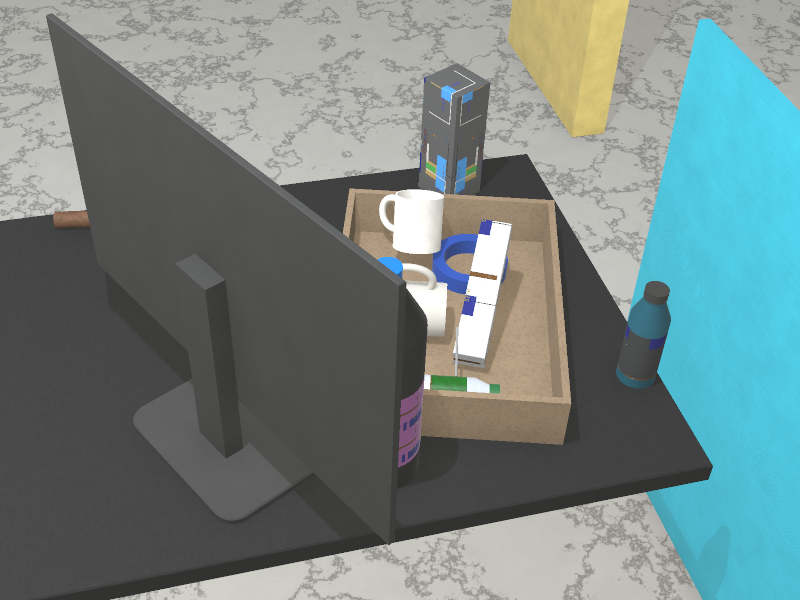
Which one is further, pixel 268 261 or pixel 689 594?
pixel 689 594

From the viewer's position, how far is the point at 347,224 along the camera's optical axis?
1.513 metres

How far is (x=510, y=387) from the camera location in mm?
1389

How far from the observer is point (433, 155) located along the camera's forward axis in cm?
164.1

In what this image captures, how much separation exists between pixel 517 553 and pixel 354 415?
1.147 metres

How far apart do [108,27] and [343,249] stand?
2.919 metres

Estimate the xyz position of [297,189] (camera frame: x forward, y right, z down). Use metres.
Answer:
(1.694, -0.162, -0.174)

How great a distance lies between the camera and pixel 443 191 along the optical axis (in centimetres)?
166.2

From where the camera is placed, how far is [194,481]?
4.113ft

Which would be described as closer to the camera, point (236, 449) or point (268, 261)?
point (268, 261)

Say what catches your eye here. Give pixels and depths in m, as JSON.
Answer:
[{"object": "bottle", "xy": [645, 337], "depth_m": 1.338}, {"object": "monitor", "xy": [243, 304], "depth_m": 1.107}]

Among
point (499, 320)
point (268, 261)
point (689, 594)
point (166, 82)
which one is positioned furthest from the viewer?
point (166, 82)

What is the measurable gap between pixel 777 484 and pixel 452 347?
0.620 m

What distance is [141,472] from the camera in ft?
4.178

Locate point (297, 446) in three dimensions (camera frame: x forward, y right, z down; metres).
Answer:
(1.165, -0.111, 0.159)

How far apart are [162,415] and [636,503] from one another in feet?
3.848

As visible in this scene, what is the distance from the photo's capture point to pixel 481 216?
1.585 metres

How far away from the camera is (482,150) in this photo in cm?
164.9
